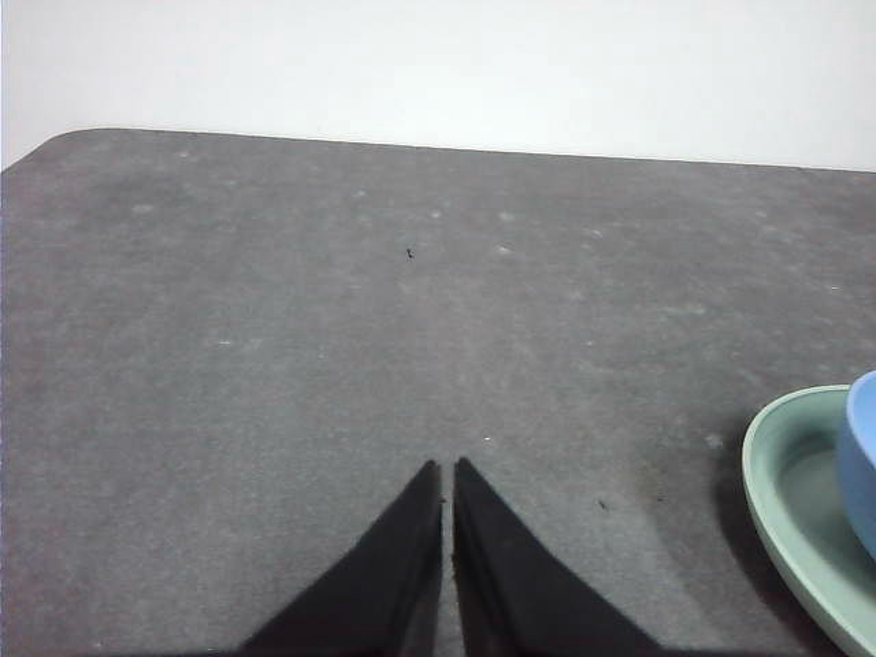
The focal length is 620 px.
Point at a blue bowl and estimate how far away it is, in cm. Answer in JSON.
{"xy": [856, 441], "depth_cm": 23.8}
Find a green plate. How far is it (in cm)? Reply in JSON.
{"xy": [789, 468], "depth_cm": 30.5}
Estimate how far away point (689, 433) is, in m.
0.329
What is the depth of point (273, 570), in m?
0.238
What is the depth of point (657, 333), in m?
0.415
